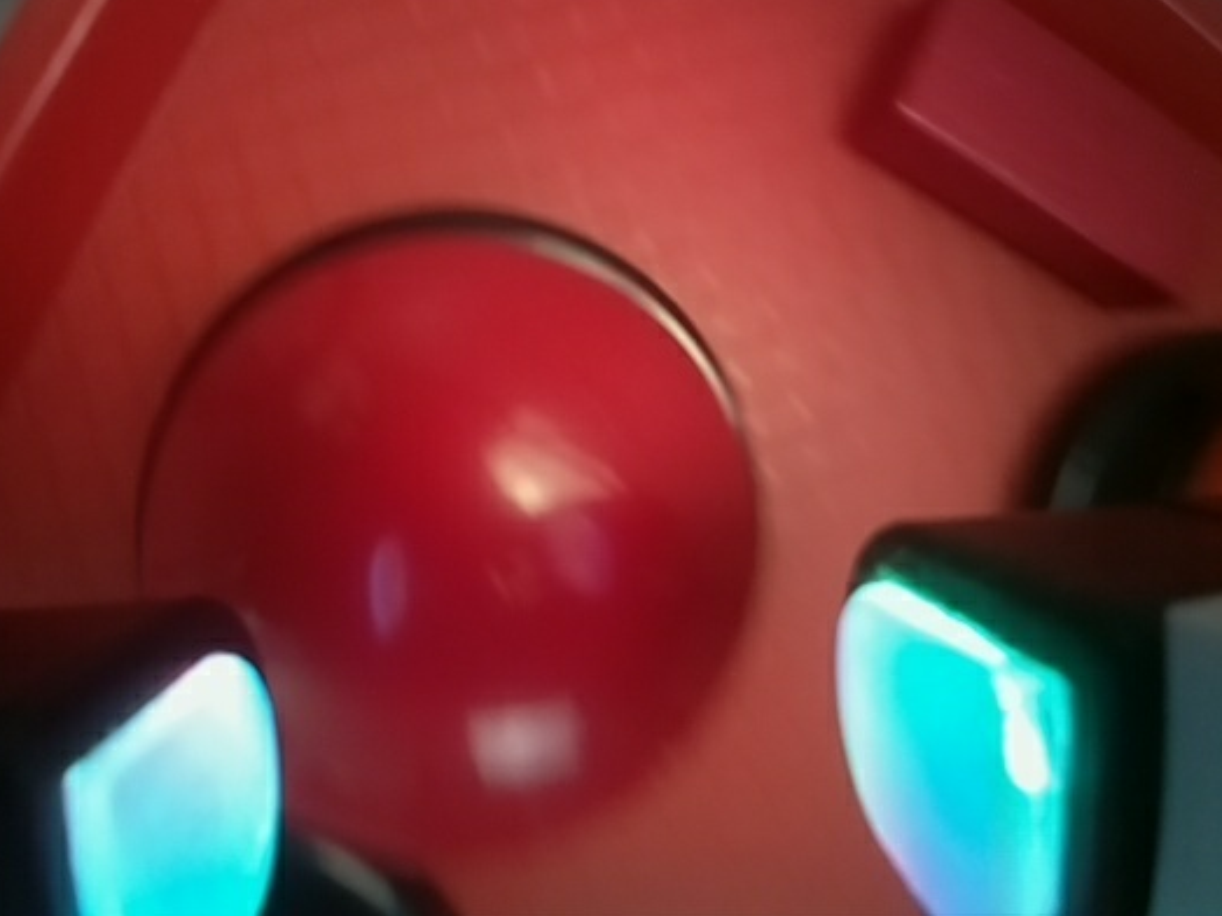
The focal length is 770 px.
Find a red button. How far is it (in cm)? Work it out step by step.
Position in the image: (454, 461)
Edge pixels: (295, 266), (625, 782)
Apparent size = sqrt((625 - 295)^2 + (782 - 266)^2) = 612 px
Real size: about 7.3 cm
Distance = focal length * real size / apparent size = 770 * 7.3 / 612 = 9.2 cm
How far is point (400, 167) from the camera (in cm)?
12.0
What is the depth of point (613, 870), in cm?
11.9
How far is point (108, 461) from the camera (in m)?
0.113
